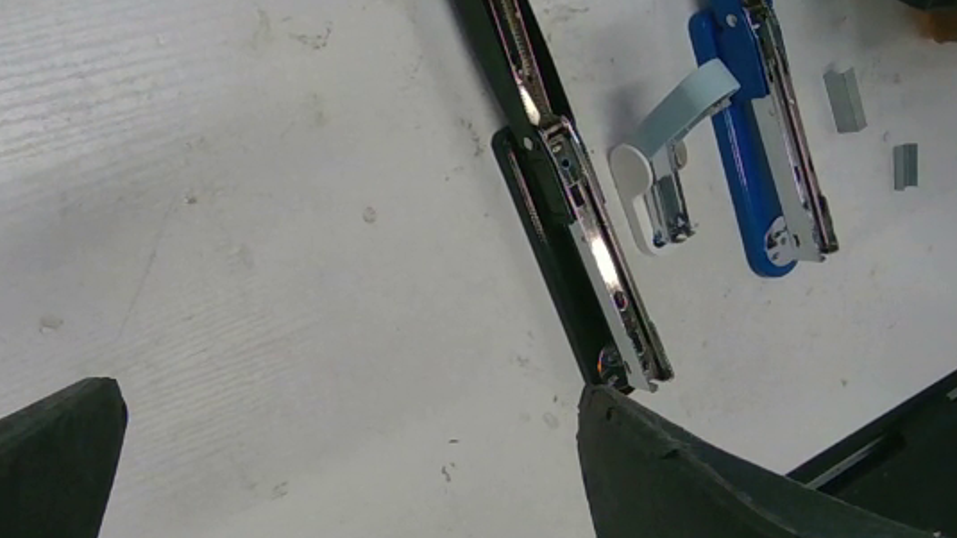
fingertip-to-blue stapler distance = 33 cm
